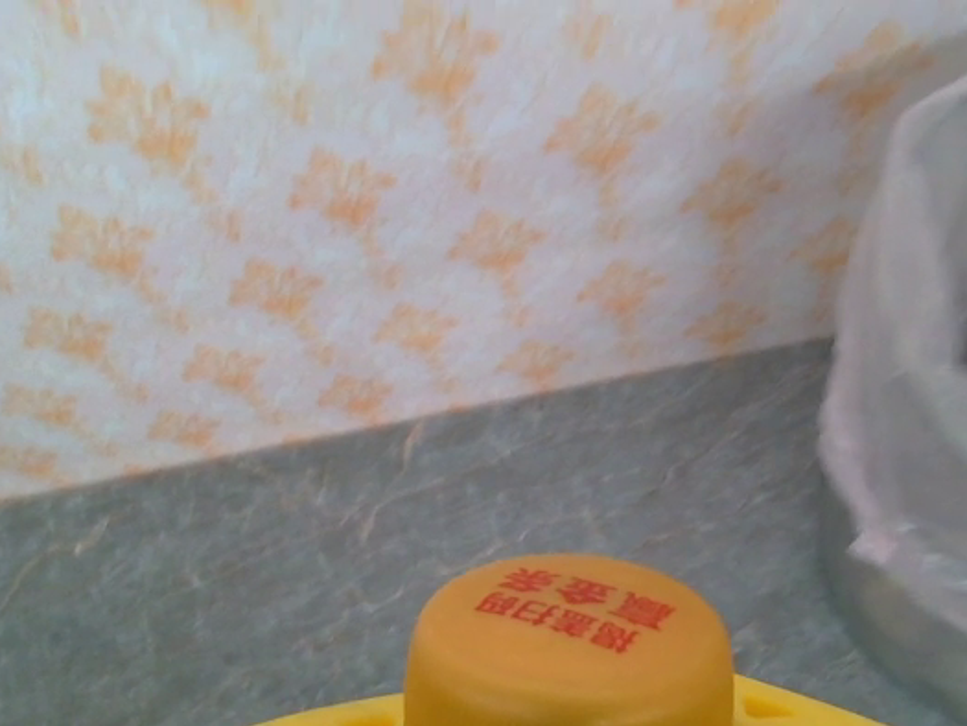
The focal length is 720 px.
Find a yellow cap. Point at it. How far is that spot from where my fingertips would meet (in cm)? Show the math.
Where the fingertips would meet: pixel (564, 707), depth ≈ 9.3 cm
Yellow cap: pixel (568, 704), depth ≈ 5.9 cm
Forward = object depth - fingertip depth = 5.9 - 9.3 = -3.4 cm
Right of the fingertips ≈ 0.0 cm
Down from the fingertips ≈ -1.3 cm
Total distance = sqrt(forward^2 + right^2 + down^2) = sqrt((-3.4)^2 + 0.0^2 + (-1.3)^2) = 3.6 cm
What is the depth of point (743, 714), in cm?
7.8
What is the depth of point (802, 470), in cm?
50.6
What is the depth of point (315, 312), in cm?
47.0
